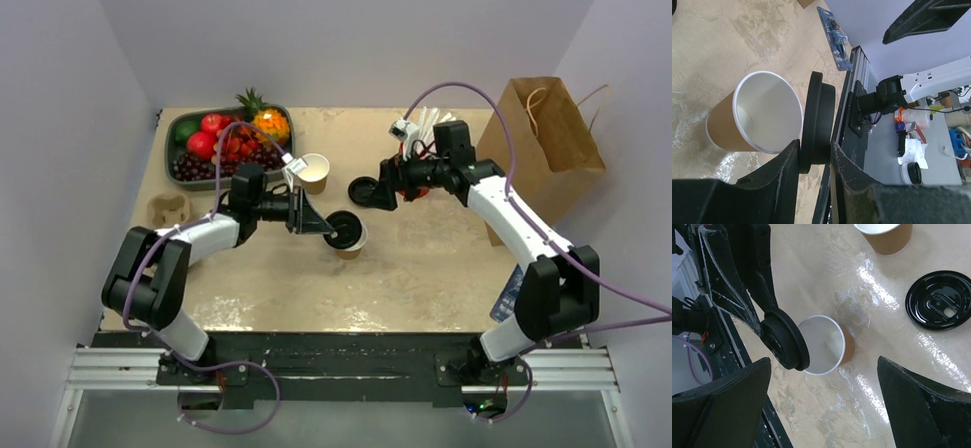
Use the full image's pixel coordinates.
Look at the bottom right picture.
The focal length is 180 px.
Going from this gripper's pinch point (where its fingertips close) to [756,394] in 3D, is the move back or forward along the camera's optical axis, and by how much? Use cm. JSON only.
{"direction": "back", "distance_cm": 3.3}

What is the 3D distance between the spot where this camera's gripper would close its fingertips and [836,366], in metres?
0.107

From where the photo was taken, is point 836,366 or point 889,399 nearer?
point 889,399

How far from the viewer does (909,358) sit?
0.959 feet

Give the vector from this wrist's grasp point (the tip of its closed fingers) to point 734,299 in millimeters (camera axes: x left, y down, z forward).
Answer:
(109, -66, 70)

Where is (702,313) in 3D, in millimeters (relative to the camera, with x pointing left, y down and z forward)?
(350, -72, 520)

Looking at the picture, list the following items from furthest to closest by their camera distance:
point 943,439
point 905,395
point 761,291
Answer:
point 761,291, point 905,395, point 943,439

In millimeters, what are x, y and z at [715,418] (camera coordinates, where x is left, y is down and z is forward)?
(45, 32, 74)

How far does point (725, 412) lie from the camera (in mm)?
81

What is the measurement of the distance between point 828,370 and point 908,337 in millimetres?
139

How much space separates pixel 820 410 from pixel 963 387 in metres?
0.238

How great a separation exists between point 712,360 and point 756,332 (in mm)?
368

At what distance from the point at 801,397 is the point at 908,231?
34.5 centimetres

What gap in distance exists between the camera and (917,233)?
0.304 meters

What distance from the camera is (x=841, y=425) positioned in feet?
1.095

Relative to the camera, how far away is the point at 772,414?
40.9cm

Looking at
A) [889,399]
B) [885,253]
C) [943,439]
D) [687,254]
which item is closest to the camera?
[943,439]

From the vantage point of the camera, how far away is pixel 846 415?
0.331 metres

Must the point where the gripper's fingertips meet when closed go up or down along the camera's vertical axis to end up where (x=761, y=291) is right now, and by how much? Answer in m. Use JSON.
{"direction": "up", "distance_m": 0.079}

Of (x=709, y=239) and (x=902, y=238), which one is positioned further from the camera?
(x=902, y=238)

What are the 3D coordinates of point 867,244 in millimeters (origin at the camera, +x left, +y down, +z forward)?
(-80, -179, 343)

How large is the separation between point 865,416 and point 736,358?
0.353 meters

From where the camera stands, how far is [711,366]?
0.511 metres

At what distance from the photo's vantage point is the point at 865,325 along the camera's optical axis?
33.1 centimetres

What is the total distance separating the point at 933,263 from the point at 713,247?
0.304m

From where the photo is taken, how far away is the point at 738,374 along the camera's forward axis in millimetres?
101
